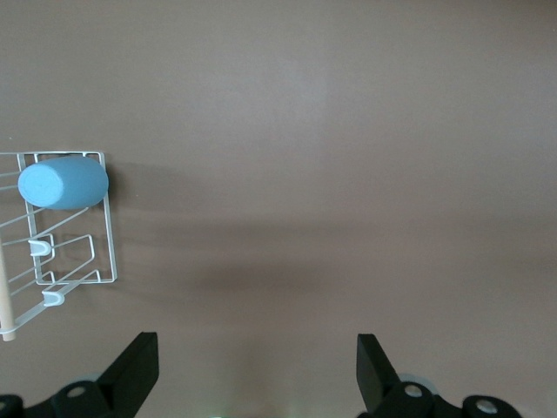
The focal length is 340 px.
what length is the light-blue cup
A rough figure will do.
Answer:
About 125 mm.
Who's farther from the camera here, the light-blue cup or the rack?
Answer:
The rack is the more distant one.
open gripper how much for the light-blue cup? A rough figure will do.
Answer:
Just about 72 mm.
